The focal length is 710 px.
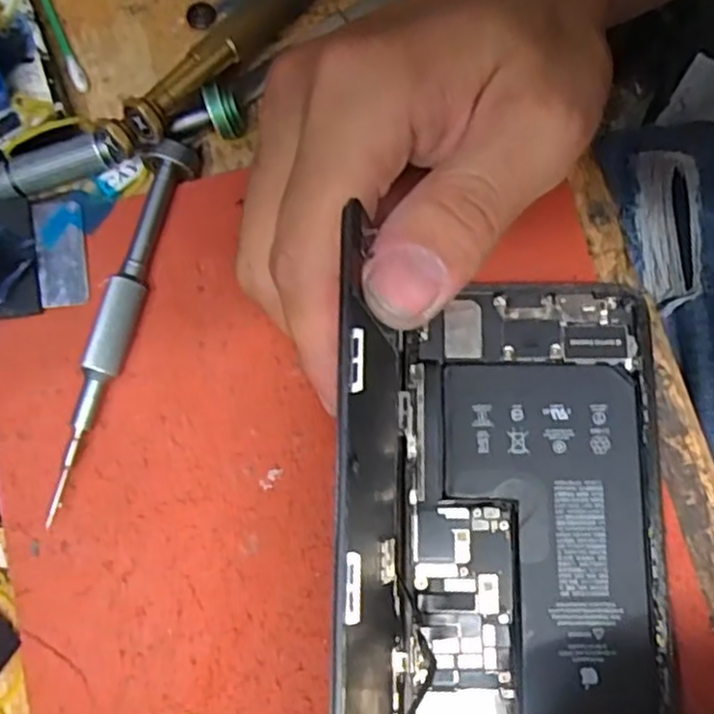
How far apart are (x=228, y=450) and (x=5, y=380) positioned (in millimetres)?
78

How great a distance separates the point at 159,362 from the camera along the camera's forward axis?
0.233 m

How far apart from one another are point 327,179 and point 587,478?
0.117m

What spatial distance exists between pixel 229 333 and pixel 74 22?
0.439 ft

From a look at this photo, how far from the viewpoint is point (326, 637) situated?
0.209m

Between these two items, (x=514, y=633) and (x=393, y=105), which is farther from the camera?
(x=514, y=633)

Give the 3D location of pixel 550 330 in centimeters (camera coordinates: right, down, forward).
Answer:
(6.2, -0.8, 22.3)

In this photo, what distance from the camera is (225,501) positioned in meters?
0.221

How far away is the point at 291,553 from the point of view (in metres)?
0.216

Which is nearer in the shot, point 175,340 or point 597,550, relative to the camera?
point 597,550

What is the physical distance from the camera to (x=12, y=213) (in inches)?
9.43

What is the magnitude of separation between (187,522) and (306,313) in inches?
3.35

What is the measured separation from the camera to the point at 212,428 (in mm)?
227

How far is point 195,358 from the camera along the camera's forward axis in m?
0.233

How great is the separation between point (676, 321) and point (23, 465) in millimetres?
334

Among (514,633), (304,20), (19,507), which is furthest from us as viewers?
(304,20)

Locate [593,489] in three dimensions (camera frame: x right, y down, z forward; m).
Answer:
(0.071, 0.040, 0.210)

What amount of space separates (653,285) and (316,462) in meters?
0.274

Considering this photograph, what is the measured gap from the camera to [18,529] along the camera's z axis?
8.75 inches

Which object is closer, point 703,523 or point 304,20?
point 703,523

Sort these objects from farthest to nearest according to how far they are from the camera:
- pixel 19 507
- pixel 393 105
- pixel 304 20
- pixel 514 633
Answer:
pixel 304 20 → pixel 19 507 → pixel 514 633 → pixel 393 105

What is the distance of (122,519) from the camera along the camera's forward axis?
0.221 meters

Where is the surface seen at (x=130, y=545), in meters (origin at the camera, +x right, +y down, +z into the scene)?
(-0.071, 0.059, 0.219)
